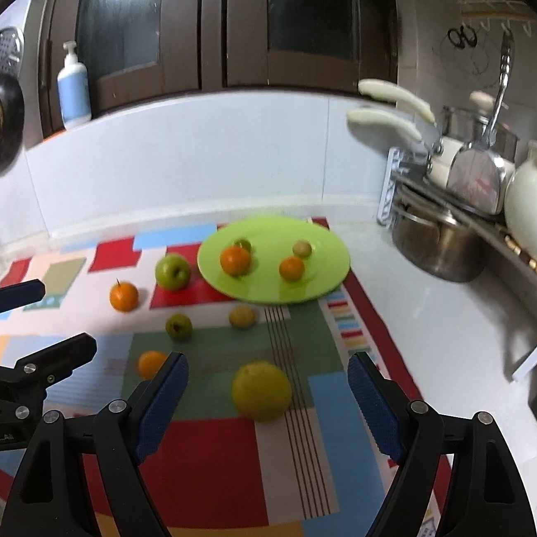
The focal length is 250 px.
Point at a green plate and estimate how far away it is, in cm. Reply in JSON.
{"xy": [272, 236], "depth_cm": 42.1}
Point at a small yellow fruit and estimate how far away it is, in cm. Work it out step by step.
Location: (242, 316)
Opposite edges: (229, 317), (255, 317)
Apparent size = 255 - 229 = 26 px
Physical size ≈ 2.9 cm
Distance = focal length × physical size / apparent size = 250 × 2.9 / 26 = 27.9 cm
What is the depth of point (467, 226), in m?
0.275
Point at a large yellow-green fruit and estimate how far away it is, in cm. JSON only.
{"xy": [260, 388], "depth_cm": 17.7}
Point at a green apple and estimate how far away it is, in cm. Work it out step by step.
Location: (173, 269)
Opposite edges: (173, 253), (173, 290)
Apparent size = 290 - 253 = 37 px
Physical size ≈ 4.7 cm
Distance = focal length × physical size / apparent size = 250 × 4.7 / 37 = 31.8 cm
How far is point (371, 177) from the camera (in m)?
0.445
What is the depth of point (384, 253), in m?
0.407
